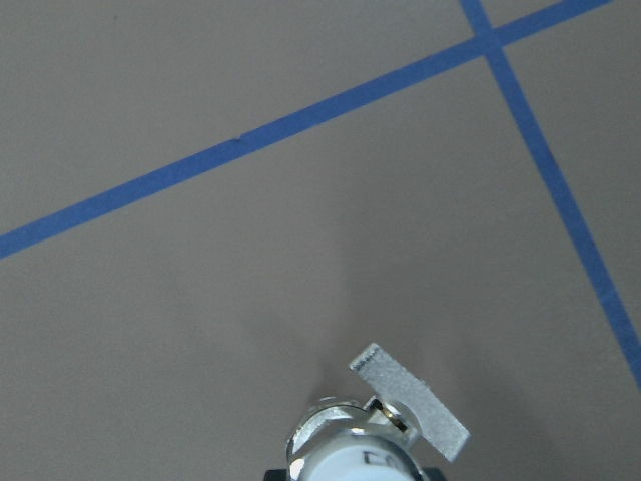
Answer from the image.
* **the spot at pixel (188, 225) distance to camera:** 22.2 cm
* **the spot at pixel (478, 302) to the spot at pixel (177, 157) straight line:** 16.1 cm
* **camera depth of the spot at pixel (177, 157):** 22.4 cm
